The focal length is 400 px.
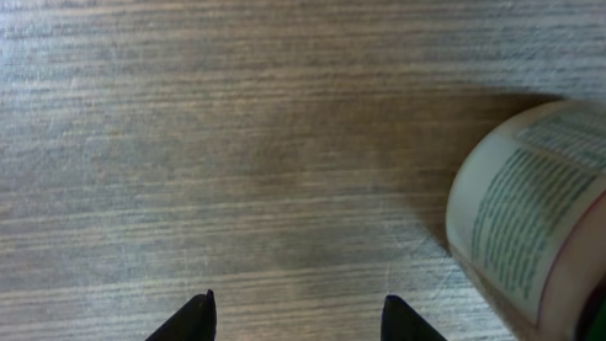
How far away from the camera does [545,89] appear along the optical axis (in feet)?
0.388

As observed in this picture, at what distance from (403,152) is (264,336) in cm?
7.9

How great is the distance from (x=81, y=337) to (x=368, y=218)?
0.104 m

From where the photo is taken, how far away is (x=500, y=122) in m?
0.120

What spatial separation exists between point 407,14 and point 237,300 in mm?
103

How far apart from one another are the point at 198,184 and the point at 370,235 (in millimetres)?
56

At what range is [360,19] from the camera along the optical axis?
108 mm

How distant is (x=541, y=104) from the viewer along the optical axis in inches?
4.71

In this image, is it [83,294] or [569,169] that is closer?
[569,169]

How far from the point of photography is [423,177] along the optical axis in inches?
4.90

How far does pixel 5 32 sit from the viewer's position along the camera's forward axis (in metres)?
0.101

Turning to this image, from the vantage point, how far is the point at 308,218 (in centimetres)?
12.6

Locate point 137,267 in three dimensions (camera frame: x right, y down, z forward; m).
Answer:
(-0.053, 0.031, 0.126)

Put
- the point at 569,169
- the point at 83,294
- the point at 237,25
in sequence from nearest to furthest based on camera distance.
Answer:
the point at 569,169 → the point at 237,25 → the point at 83,294

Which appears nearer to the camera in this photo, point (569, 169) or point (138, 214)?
point (569, 169)

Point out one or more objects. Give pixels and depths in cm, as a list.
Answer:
- round container [536, 224]: 8.4 cm

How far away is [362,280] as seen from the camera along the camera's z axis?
5.30 inches

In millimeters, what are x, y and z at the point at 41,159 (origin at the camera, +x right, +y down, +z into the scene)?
(-75, -3, 113)
